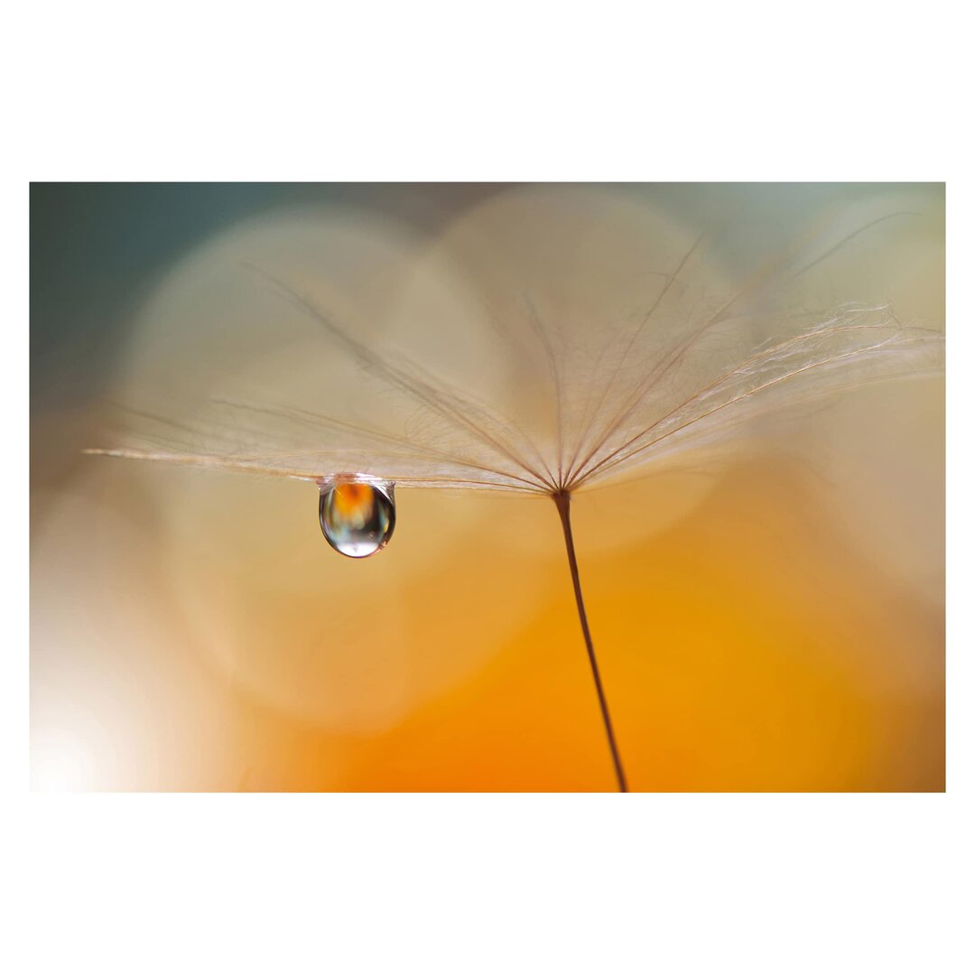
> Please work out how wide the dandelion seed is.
1.4 centimeters.
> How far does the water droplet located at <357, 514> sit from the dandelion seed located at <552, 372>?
0.4 centimeters.
